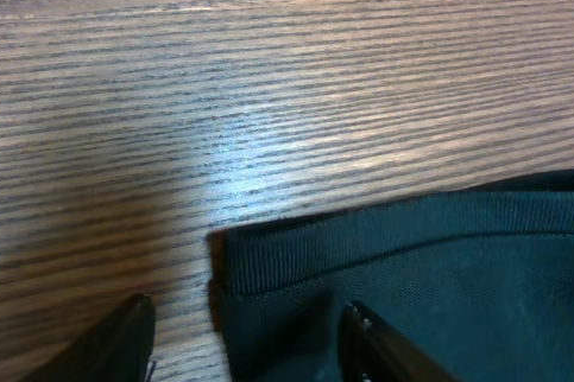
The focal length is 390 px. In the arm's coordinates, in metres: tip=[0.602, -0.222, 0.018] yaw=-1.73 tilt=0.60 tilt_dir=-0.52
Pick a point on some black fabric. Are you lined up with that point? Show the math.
Black fabric: at (487, 266)
Where the gripper would land if it went straight down: (232, 300)
Error right in the picture ~ 0.088 m
Error up in the picture ~ 0.008 m
Picture right, in the arm's axes = (cos(yaw), sin(yaw)) = (cos(-1.73), sin(-1.73)) = (-0.159, -0.987)
Picture up, in the arm's axes = (-sin(yaw), cos(yaw)) = (0.987, -0.159)
Move = error right * picture right + error up * picture up = 0.088 * (-0.159, -0.987) + 0.008 * (0.987, -0.159) = (-0.006, -0.088) m
Target = tip + move = (0.602, -0.222) + (-0.006, -0.088) = (0.596, -0.310) m
Length of the move = sqrt((-0.006)**2 + (-0.088)**2) = 0.088 m
Lined up (within 0.02 m)? 0.088 >= 0.02, so no
